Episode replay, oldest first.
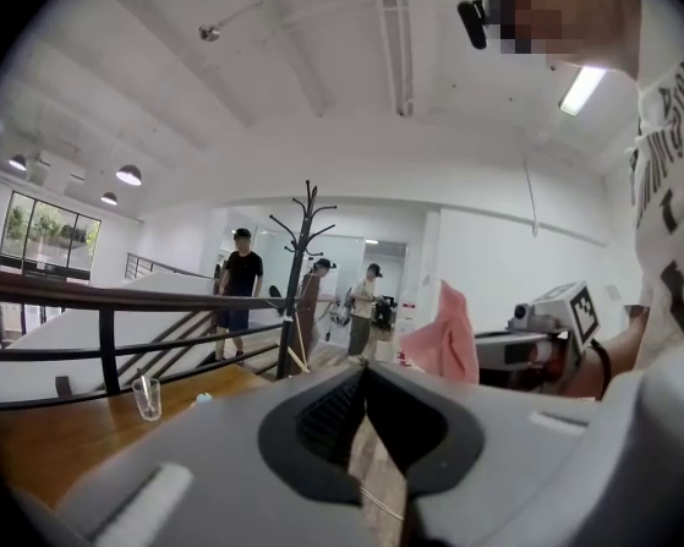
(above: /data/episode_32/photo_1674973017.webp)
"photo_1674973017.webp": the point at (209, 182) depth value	2.84 m
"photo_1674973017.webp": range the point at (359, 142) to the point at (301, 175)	0.82 m
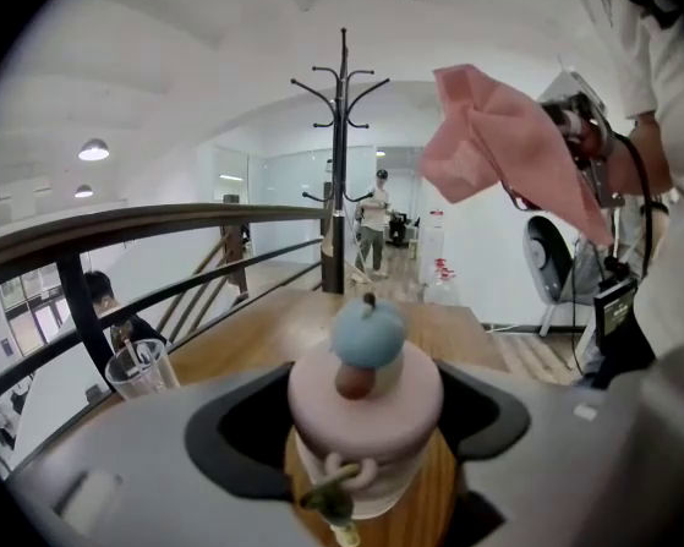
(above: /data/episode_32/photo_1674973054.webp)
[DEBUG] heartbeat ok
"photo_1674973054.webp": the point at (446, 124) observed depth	0.11 m
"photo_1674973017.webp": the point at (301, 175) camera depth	2.14 m
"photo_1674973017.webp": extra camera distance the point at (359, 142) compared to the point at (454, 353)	1.83 m
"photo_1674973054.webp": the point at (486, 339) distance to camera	0.31 m
